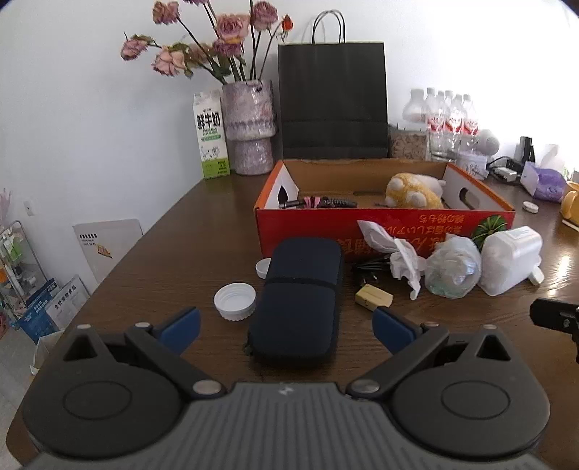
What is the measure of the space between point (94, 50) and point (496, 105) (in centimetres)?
134.9

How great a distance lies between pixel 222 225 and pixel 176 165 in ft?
1.602

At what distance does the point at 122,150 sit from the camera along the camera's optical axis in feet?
2.541

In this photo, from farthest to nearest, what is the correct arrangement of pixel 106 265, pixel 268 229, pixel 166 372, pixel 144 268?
pixel 106 265 → pixel 144 268 → pixel 268 229 → pixel 166 372

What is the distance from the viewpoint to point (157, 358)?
0.225 ft

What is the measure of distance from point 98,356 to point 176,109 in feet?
2.694

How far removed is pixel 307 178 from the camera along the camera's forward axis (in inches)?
19.57

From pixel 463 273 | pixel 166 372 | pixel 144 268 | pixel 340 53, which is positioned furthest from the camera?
pixel 340 53

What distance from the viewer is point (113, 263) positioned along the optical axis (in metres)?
1.025

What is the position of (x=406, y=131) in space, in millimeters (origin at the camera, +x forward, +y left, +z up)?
(573, -291, 271)

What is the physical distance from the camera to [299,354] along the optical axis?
0.186 meters

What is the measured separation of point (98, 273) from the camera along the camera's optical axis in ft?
3.545

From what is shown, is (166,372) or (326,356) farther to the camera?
(326,356)

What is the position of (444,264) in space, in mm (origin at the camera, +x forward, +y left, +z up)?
(232, -154, -22)

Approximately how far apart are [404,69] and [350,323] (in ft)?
2.295

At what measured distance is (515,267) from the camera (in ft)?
0.682

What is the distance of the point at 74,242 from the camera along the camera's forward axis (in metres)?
1.006

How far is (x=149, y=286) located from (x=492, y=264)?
0.396 meters

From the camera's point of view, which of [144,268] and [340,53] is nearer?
[144,268]

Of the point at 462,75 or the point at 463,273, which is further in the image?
the point at 462,75

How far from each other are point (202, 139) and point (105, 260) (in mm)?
802

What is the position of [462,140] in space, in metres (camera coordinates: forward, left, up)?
(0.608, -0.497, 0.287)

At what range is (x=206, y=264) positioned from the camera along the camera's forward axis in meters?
0.340
